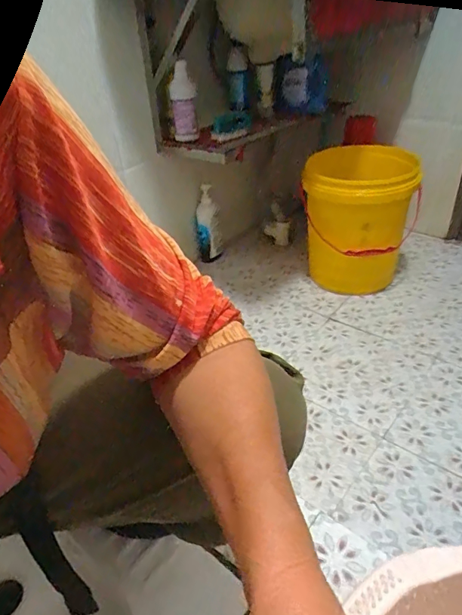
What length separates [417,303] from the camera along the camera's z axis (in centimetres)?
126.4

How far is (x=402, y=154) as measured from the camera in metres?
1.26

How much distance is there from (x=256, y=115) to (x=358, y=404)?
1.03 meters

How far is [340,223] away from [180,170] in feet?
1.73

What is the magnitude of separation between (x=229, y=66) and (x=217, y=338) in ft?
4.25

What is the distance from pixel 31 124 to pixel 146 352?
158mm

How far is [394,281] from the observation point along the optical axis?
1.40 meters

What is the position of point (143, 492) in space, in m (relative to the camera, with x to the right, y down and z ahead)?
(-0.082, 0.171, 0.404)

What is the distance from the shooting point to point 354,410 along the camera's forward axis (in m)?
0.98

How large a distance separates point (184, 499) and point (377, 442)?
0.63 metres

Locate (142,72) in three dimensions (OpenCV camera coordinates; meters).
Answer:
(-0.249, -0.657, 1.219)

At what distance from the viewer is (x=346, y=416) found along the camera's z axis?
3.182ft

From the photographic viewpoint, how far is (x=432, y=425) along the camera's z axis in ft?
3.03

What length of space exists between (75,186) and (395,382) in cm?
97.2

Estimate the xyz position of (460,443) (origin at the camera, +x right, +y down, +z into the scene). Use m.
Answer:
(0.467, 0.276, 0.885)

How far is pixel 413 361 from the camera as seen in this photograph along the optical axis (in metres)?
1.10

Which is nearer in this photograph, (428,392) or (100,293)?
(100,293)

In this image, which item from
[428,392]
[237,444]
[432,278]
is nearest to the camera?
[237,444]

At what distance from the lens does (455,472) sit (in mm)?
834

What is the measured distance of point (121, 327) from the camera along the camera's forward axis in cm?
27.1

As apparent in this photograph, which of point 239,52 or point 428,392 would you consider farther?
point 239,52

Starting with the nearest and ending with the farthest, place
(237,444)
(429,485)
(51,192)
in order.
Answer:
(51,192)
(237,444)
(429,485)
